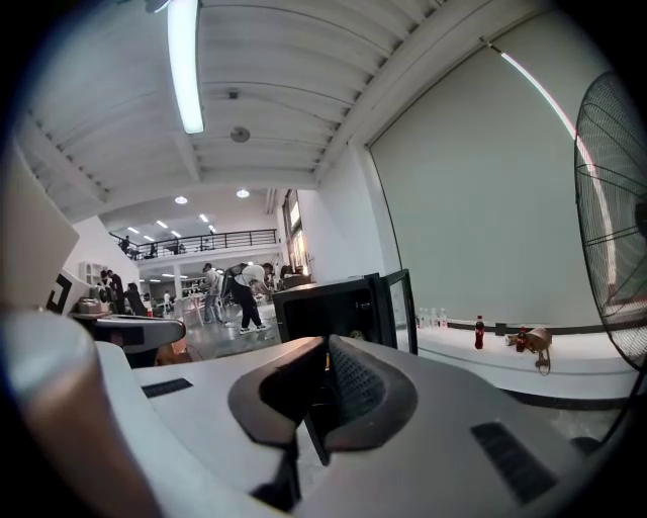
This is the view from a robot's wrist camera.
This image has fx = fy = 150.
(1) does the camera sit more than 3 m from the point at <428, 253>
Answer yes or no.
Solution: no
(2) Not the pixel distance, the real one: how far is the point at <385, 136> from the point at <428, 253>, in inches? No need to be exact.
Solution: Straight line: 59 in.
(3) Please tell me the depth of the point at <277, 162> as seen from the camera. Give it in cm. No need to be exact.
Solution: 231 cm.
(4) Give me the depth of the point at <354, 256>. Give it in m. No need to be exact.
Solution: It's about 2.07 m away.
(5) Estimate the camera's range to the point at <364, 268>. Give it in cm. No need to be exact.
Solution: Estimated at 190 cm.
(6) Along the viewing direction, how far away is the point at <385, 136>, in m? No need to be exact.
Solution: Around 1.54 m.
